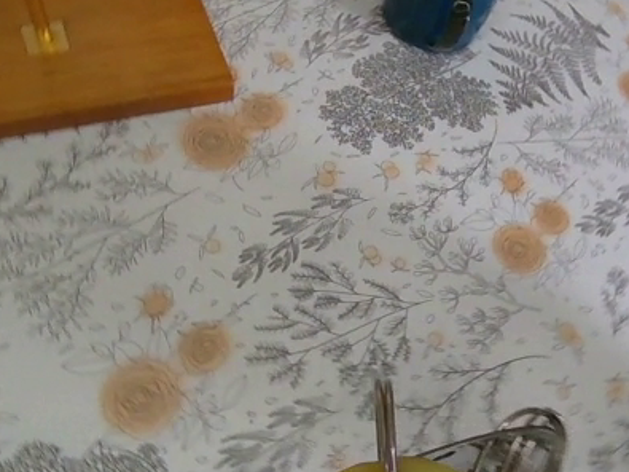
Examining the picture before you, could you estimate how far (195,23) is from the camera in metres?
0.447

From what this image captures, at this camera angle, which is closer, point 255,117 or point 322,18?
point 255,117

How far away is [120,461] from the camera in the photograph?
325 mm

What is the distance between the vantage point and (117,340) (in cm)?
35.4

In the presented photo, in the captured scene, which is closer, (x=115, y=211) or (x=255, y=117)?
(x=115, y=211)

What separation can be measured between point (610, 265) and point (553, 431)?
13.6 centimetres

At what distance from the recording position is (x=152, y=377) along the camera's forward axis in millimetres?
347

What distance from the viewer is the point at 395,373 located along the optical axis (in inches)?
14.43

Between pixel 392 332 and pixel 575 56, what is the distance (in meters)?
0.315

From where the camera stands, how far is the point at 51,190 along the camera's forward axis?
0.391 meters

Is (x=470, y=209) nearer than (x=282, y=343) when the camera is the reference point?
No

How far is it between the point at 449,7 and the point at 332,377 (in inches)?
10.62

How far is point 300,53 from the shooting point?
0.473m

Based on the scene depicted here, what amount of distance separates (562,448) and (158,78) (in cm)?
34.7

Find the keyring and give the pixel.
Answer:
[386, 431]

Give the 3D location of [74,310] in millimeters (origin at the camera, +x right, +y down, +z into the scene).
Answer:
(-133, 42, 359)

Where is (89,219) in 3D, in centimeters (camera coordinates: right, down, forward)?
(-13.2, -0.9, 38.6)

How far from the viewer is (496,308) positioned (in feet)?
1.302
